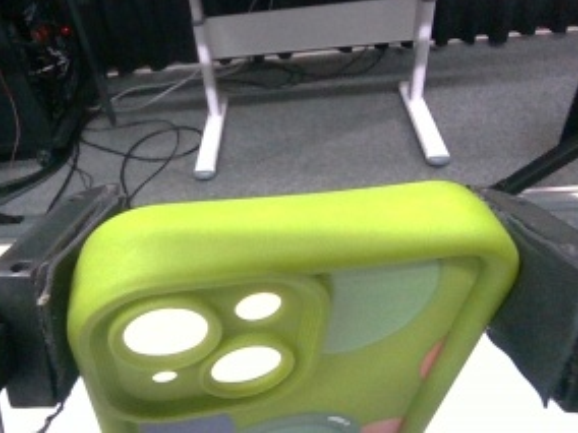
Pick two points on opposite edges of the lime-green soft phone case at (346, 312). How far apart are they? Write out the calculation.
Real size ≈ 7.2 cm
Edge pixels: (71, 336), (500, 299)
Size in the image = √((500 − 71)² + (336 − 299)²) = 431 px
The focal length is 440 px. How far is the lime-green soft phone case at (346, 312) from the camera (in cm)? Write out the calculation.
Depth = focal length × real size / size in the image = 440 × 7.2 / 431 = 7.4 cm
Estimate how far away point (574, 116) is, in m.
1.11
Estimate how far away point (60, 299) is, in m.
0.07
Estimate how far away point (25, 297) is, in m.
0.07
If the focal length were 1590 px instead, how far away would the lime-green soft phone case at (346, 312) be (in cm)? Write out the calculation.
Depth = focal length × real size / size in the image = 1590 × 7.2 / 431 = 26.6 cm
